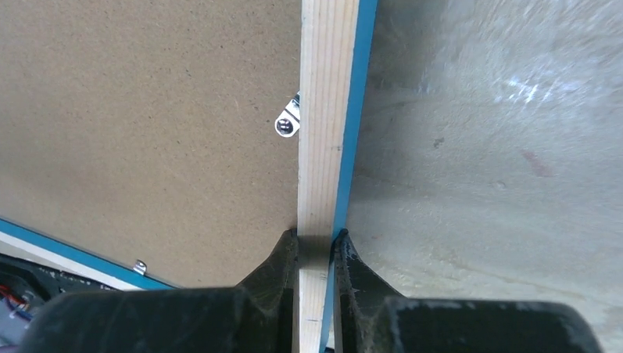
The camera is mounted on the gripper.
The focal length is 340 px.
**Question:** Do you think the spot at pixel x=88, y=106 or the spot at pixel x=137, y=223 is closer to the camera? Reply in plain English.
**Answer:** The spot at pixel x=88, y=106 is closer.

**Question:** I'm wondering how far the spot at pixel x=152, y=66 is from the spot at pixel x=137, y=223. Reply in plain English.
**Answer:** Estimated: 11.9 cm.

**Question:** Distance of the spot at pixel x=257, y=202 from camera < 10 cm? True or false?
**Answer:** False.

